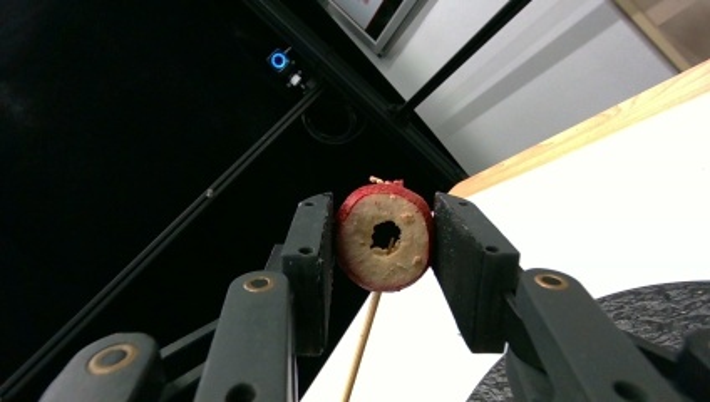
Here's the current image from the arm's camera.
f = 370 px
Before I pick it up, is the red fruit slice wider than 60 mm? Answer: no
